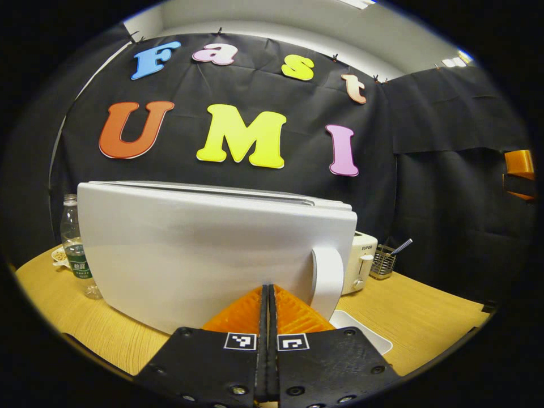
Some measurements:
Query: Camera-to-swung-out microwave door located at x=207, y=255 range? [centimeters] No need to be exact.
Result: 12 cm
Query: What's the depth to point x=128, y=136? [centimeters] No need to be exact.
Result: 47 cm
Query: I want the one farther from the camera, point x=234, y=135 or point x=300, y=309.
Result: Point x=234, y=135
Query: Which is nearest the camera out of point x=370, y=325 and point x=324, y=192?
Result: Point x=370, y=325
